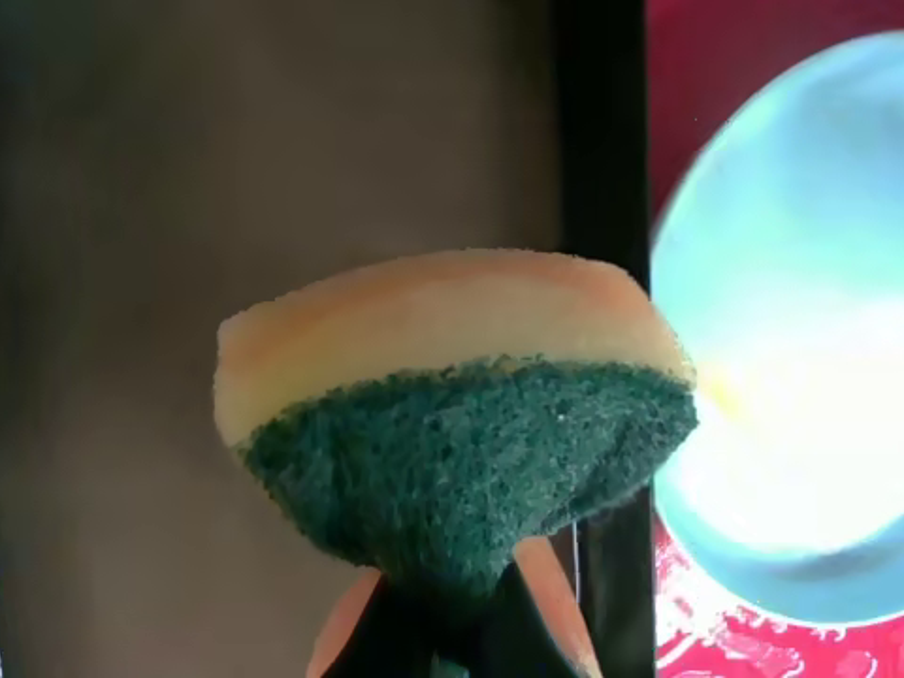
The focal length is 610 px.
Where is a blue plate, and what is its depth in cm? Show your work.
Position in the image: (852, 339)
Edges: (855, 40), (855, 624)
Apparent size = 624 - 40 = 584 px
Physical size: about 20.5 cm
Distance from the camera = focal length * physical size / apparent size = 610 * 20.5 / 584 = 21.4 cm
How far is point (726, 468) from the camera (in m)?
0.217
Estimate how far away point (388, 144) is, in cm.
18.2
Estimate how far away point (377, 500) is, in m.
0.068
